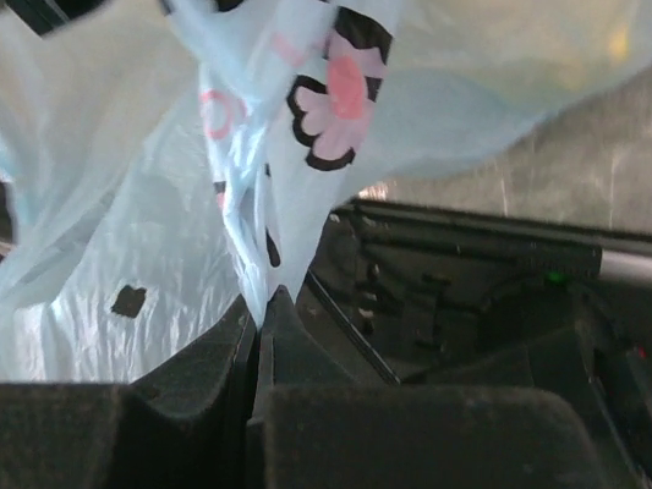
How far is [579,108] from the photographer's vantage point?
0.247 m

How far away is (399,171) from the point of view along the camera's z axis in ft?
0.915

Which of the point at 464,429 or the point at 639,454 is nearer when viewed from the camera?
the point at 464,429

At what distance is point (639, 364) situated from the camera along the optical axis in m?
0.174

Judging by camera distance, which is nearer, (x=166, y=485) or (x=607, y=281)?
(x=166, y=485)

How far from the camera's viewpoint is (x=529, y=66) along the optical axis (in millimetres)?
234

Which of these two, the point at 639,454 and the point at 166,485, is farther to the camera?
the point at 639,454

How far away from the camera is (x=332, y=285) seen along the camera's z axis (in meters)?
0.315

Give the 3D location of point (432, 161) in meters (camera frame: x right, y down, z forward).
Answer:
(0.053, -0.042, 0.270)

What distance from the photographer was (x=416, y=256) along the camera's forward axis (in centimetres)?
29.2

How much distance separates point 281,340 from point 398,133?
18.5 centimetres

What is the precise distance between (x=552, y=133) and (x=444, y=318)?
11.1 centimetres

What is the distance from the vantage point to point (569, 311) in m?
0.232

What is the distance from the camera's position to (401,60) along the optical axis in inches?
9.77

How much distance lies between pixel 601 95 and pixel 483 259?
0.306ft

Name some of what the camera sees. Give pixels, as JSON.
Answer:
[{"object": "plastic bag", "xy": [100, 250]}]

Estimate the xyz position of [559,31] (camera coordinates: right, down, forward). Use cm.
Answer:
(9.9, -9.1, 22.8)

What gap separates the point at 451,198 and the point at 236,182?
0.619ft
